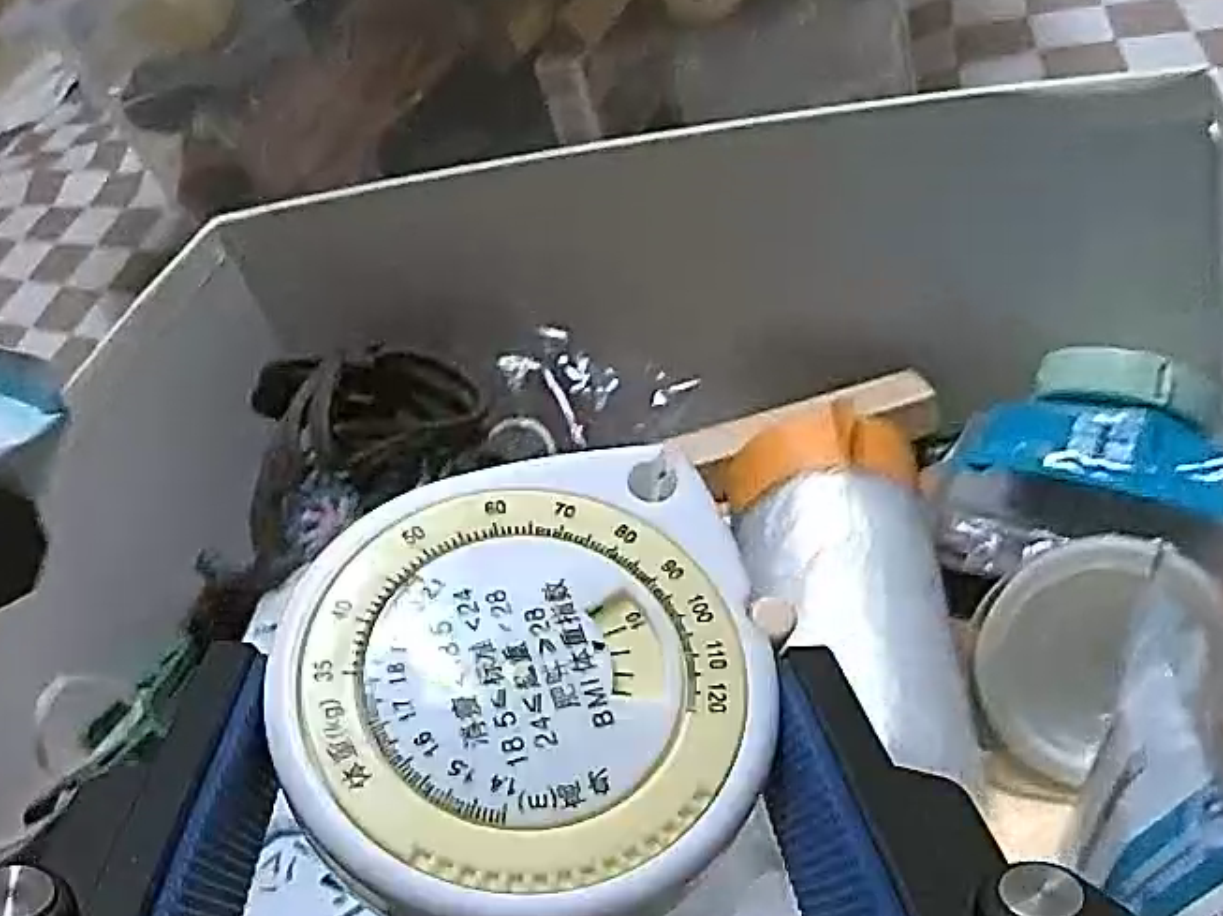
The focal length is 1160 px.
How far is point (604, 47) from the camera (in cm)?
43.2
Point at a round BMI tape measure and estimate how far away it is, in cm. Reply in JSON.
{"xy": [517, 680], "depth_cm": 10.6}
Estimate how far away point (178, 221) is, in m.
0.66
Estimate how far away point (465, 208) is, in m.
0.34
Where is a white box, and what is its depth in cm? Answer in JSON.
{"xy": [997, 225], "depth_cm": 28.2}
